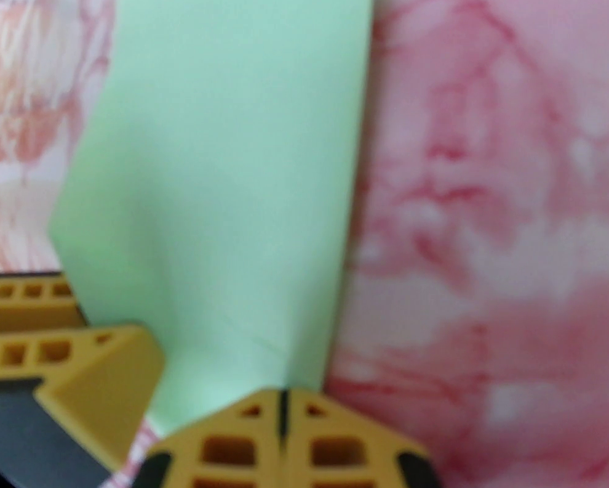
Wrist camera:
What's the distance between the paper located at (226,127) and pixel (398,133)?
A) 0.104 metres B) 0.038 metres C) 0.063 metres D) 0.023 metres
B
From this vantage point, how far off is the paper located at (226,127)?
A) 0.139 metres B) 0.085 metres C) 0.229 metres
B
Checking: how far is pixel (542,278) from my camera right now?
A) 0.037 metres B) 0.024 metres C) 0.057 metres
C
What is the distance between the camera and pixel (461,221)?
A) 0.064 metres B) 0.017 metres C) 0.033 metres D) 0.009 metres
A
